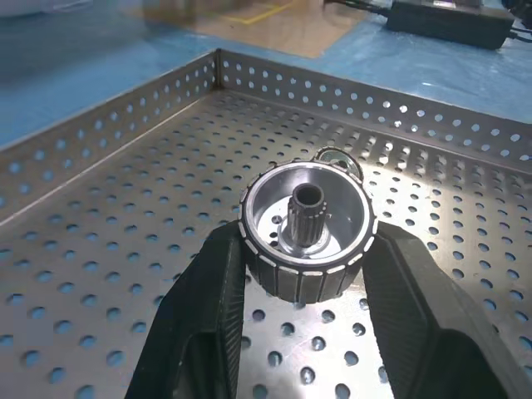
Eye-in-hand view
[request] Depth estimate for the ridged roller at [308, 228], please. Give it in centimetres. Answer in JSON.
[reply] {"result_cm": 8.5}
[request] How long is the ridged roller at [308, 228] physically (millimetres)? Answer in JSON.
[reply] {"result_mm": 18}
